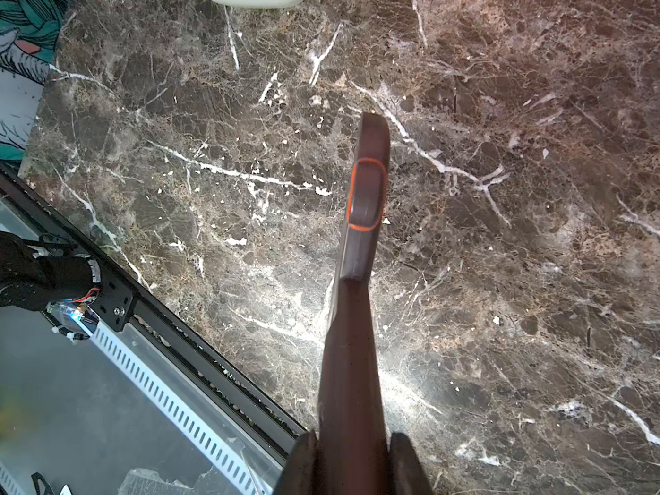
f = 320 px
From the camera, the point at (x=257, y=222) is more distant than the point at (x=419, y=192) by 7.9 centimetres.
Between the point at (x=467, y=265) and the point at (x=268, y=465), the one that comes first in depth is the point at (x=467, y=265).
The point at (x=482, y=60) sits 32.4 centimetres from the camera.
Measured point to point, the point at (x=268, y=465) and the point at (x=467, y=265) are 33.8 centimetres apart.
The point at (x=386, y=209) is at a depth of 35.6 centimetres.
